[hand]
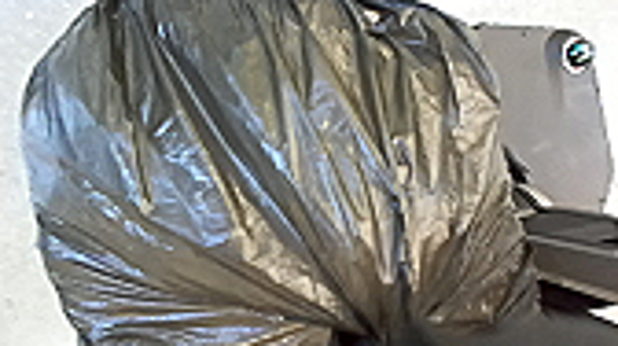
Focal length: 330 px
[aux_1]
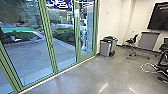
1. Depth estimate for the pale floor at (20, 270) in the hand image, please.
Approximately 62.0 cm
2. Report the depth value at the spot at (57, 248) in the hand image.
Approximately 19.6 cm
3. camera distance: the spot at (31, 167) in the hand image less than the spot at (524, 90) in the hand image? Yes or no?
Yes
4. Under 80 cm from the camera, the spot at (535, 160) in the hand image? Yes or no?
Yes
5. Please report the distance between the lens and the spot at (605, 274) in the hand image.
Approximately 22.7 cm
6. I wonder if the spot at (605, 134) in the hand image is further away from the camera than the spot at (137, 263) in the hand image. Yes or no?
Yes
